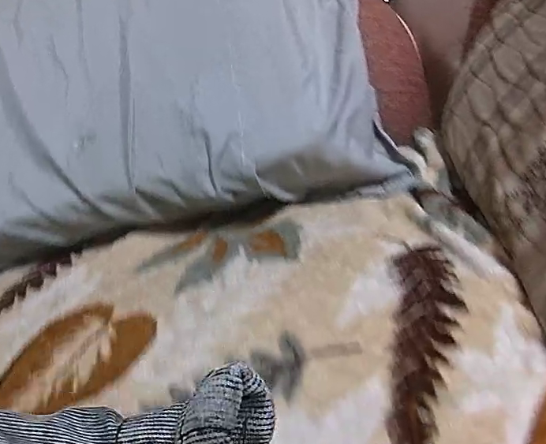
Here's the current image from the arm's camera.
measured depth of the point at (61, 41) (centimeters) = 46.3
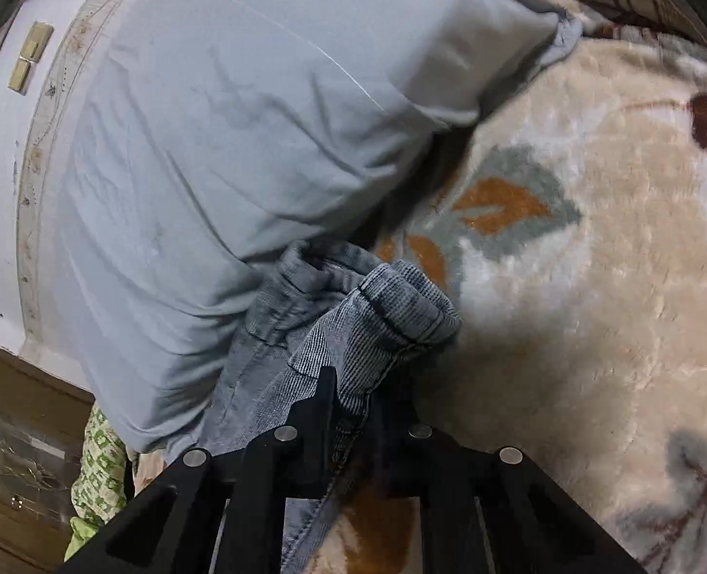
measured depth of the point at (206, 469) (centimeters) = 6.0
